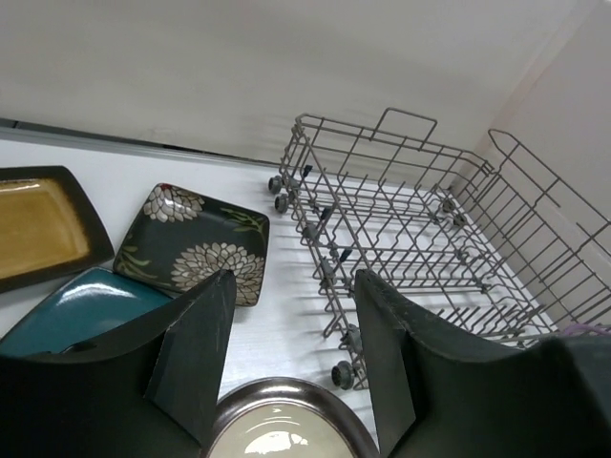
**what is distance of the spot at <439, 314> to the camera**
~64.8cm

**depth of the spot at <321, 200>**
~75.1cm

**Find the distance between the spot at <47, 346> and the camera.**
~36.3cm

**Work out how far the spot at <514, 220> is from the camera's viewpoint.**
~92.1cm

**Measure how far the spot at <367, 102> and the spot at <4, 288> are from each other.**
~68.3cm

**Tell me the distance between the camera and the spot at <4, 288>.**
~39.9cm

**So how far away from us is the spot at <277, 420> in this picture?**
~42.8cm

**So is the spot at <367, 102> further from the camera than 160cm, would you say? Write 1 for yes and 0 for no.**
0

